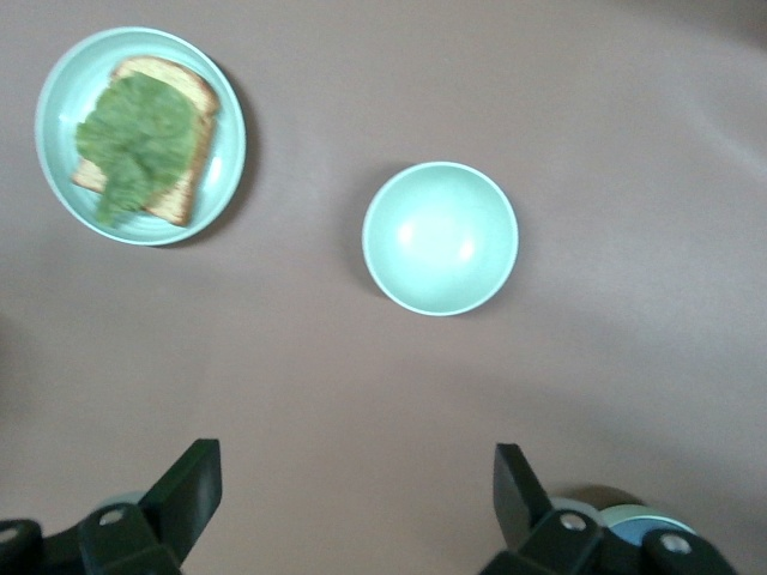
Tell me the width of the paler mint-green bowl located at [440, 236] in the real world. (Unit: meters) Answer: 0.138m
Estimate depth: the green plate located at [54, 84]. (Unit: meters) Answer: 0.435m
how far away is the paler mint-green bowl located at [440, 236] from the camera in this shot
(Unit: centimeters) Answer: 45.1cm
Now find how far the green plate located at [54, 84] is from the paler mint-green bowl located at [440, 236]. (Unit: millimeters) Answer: 393mm
